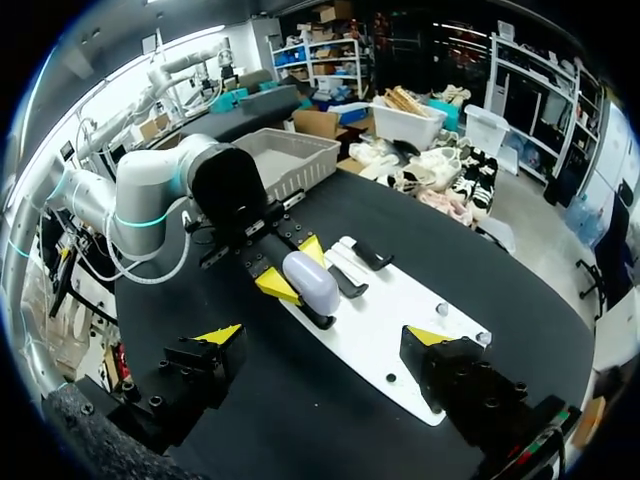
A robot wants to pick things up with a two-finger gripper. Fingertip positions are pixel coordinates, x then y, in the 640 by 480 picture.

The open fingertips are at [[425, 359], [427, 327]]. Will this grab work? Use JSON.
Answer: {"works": false, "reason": "misses"}

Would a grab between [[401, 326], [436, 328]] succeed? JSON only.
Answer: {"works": false, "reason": "misses"}

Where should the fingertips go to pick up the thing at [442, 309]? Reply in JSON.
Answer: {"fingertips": [[430, 305], [447, 323]]}

